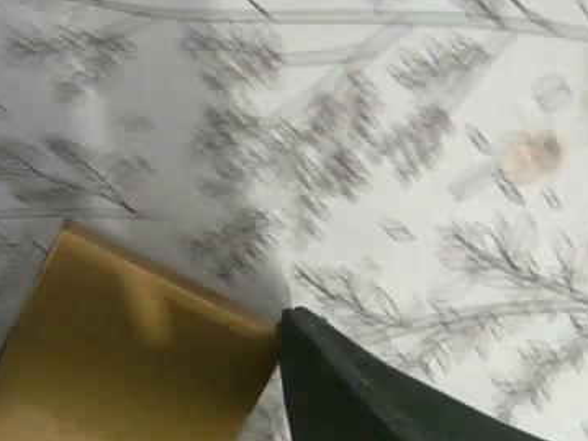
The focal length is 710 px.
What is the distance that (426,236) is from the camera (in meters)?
0.157

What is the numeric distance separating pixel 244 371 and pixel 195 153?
0.151ft

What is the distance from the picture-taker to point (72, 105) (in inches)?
5.24

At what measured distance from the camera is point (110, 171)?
138 mm

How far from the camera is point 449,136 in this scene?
152 mm

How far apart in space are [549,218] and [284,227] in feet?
0.184

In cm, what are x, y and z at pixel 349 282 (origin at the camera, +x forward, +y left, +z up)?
(15.6, -1.1, -1.3)

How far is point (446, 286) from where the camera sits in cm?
16.1

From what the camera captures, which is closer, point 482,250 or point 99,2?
point 99,2

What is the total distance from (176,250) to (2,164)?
0.040 m

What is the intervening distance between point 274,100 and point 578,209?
69mm

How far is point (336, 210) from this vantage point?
0.151 m

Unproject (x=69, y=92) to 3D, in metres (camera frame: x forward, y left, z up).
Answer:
(0.132, 0.044, 0.025)

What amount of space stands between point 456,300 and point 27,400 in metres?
0.094

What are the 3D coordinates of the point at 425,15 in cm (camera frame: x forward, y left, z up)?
(14.4, -2.4, 3.9)

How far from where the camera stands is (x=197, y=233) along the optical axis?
14.6cm

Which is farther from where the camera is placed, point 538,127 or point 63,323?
point 538,127

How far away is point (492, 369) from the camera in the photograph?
17.0 cm

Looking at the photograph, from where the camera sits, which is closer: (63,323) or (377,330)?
(63,323)

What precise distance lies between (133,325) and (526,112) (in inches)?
3.53

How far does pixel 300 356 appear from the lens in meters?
0.132
